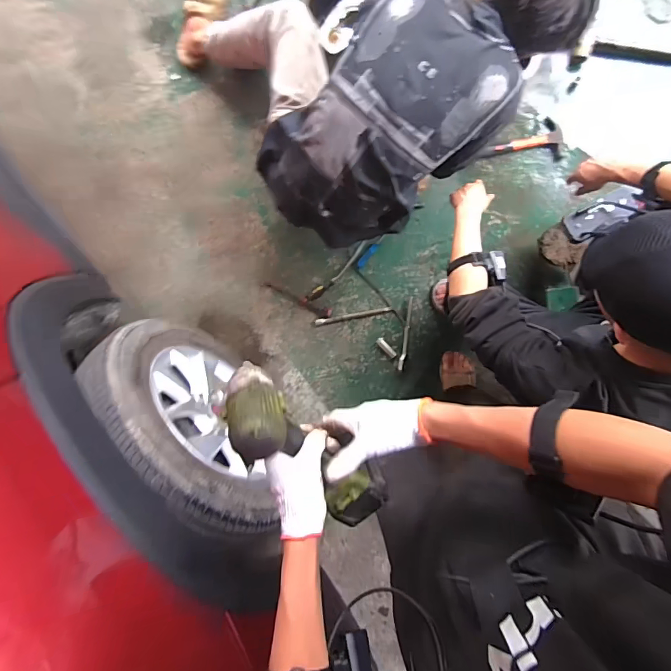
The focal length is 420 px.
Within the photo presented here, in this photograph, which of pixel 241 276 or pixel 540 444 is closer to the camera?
pixel 540 444

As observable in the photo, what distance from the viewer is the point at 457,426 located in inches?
17.20

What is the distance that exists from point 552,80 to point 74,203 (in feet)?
5.189

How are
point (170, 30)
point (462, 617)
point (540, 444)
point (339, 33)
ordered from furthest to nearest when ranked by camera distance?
point (170, 30) > point (339, 33) > point (462, 617) > point (540, 444)

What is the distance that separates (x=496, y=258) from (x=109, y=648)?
90.7 cm

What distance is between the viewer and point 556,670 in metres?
0.243

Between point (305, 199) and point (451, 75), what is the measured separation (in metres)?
0.391

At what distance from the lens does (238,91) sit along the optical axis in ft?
4.476

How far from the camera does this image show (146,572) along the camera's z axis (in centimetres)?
68.2

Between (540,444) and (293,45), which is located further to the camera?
(293,45)

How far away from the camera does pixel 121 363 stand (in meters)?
0.919

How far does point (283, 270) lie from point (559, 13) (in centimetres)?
95.0

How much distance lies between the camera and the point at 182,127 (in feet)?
4.376

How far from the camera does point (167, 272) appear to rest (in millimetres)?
1444

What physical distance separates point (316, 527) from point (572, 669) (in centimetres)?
29.3

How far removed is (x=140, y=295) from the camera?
1.444 m

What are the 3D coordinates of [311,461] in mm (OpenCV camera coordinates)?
(-26, 143, 493)

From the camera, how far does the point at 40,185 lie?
56.18 inches

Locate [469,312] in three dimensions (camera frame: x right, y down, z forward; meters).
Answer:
(0.253, -0.045, 0.778)

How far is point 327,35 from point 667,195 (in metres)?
0.978

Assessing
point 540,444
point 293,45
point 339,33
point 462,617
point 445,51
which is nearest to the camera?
point 540,444

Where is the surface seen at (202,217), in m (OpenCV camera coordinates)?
(-0.440, -0.397, 1.404)

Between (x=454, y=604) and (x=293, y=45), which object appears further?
(x=293, y=45)
